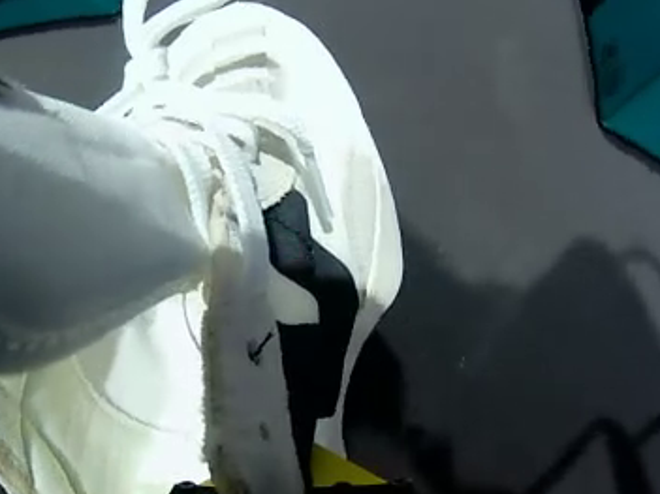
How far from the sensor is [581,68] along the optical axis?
0.258 m

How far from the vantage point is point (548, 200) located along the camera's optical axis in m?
0.232

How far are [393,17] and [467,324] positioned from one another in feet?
0.731

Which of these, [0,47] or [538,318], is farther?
[0,47]

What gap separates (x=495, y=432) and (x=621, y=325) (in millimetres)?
117

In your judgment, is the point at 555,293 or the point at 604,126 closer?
the point at 555,293

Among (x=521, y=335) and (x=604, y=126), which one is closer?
(x=521, y=335)

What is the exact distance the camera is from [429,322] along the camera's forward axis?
0.215 meters

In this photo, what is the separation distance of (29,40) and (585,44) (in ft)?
1.683

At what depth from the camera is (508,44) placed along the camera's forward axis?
26.0 cm

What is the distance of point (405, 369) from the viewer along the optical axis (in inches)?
8.24

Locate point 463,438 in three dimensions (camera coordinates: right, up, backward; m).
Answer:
(0.079, -0.106, -0.200)

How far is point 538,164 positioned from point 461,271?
0.096 m

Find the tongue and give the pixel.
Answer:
(4, 226)

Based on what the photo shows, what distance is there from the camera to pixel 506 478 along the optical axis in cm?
19.4

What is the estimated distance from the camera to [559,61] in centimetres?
25.8

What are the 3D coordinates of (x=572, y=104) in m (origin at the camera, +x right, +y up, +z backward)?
(0.184, 0.114, -0.249)

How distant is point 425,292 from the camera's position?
0.718ft
